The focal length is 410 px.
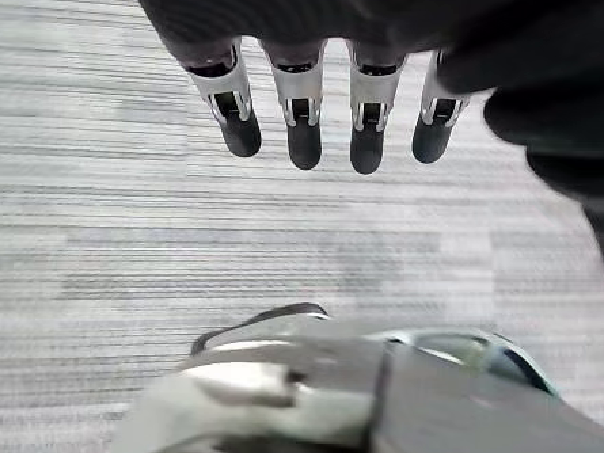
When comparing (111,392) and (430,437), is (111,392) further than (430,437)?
Yes

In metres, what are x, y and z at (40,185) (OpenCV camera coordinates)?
(-0.332, -0.050, 0.583)

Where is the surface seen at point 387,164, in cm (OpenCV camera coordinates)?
(13.2, -9.4, 63.1)

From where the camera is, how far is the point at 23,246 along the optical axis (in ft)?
1.86

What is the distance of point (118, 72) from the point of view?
624 millimetres

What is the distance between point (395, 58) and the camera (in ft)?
0.37

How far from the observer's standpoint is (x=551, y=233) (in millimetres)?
632

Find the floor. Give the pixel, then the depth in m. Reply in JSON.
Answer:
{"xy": [40, 209], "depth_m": 0.577}

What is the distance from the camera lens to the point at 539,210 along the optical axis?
0.64m

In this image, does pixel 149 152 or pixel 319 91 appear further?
pixel 149 152

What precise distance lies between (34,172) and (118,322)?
0.721 feet

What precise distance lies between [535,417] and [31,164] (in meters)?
0.64

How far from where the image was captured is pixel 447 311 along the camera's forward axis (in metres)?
0.59

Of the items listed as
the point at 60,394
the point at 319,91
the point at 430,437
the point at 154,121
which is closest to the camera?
the point at 430,437

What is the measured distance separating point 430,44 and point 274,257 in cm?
53.0

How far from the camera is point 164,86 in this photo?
62.6 cm

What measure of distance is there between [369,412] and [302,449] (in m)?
0.03

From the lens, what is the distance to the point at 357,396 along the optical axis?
135mm
